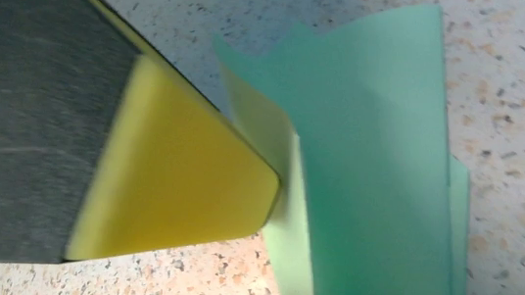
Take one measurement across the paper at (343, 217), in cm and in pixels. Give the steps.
Real size ≈ 6.3 cm
Opposite edges: (264, 233), (466, 194)
Apparent size = √((466 - 264)² + (233 - 194)²) = 206 px
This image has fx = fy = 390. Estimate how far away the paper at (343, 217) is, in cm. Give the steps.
Depth = focal length × real size / apparent size = 390 × 6.3 / 206 = 11.9 cm
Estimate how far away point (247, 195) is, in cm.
8.0
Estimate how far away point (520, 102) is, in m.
0.10
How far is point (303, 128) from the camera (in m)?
0.14
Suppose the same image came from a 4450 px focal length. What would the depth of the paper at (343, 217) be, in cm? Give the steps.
Depth = focal length × real size / apparent size = 4450 × 6.3 / 206 = 136.1 cm
